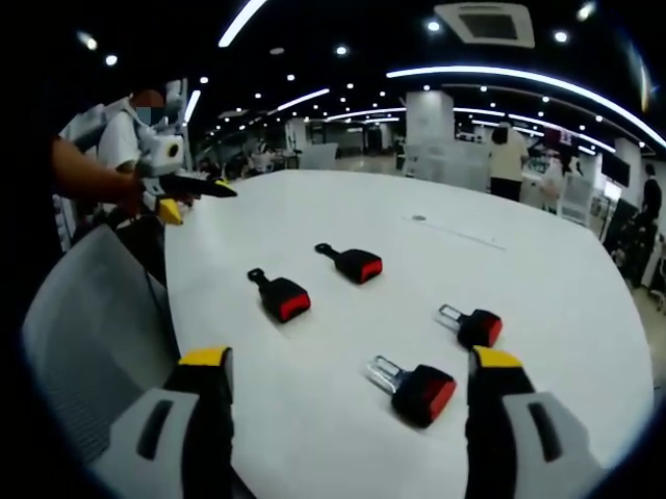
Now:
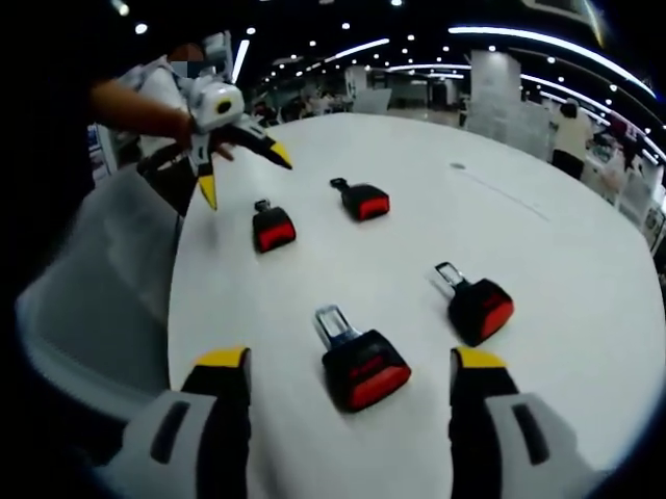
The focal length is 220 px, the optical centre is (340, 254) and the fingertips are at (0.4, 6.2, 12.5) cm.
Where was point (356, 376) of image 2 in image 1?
[427, 398]
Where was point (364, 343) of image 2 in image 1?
[422, 374]
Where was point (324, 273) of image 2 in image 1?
[351, 332]
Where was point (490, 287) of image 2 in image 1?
[483, 313]
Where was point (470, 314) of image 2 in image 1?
[477, 335]
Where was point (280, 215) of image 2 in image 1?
[291, 286]
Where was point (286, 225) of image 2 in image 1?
[302, 295]
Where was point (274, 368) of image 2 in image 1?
[348, 417]
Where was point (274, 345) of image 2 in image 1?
[337, 400]
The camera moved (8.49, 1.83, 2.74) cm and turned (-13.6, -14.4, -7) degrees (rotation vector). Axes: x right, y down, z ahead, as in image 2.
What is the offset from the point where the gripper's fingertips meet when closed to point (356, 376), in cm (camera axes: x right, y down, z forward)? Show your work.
Same point in image 1: (427, 398)
Lens distortion: too large to triangulate
Depth by eye: about 11.7 cm
Right of the camera: about 0.9 cm
Down from the camera: about 7.3 cm
Offset = (right, down, depth) - fingertips = (0.9, 7.3, 11.7) - (0.4, 6.2, 12.5) = (0.5, 1.1, -0.8) cm
Between the fingers? maybe
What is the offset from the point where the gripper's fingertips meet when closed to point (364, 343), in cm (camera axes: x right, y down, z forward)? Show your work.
Same point in image 1: (422, 374)
Lens distortion: too large to triangulate
Depth by eye: about 13.6 cm
Right of the camera: about 1.6 cm
Down from the camera: about 5.8 cm
Offset = (right, down, depth) - fingertips = (1.6, 5.8, 13.6) - (0.4, 6.2, 12.5) = (1.2, -0.4, 1.1) cm
Between the fingers? maybe
